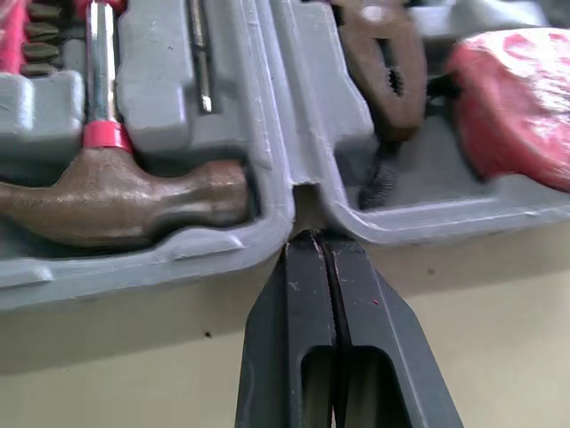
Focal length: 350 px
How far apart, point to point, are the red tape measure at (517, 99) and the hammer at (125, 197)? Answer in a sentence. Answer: The actual distance between the red tape measure at (517, 99) and the hammer at (125, 197) is close to 115 mm.
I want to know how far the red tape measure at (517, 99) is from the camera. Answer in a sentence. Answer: Along the camera's viewing axis, the red tape measure at (517, 99) is 103 mm out.
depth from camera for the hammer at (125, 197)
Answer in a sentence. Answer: Along the camera's viewing axis, the hammer at (125, 197) is 86 mm out.
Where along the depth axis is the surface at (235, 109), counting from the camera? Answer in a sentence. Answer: Seen from the camera, the surface at (235, 109) lies at a depth of 98 mm.
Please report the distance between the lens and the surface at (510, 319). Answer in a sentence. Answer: Seen from the camera, the surface at (510, 319) lies at a depth of 106 mm.
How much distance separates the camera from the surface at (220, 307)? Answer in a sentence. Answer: Along the camera's viewing axis, the surface at (220, 307) is 99 mm out.
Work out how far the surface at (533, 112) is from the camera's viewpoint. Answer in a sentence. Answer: The surface at (533, 112) appears at a camera distance of 102 mm.
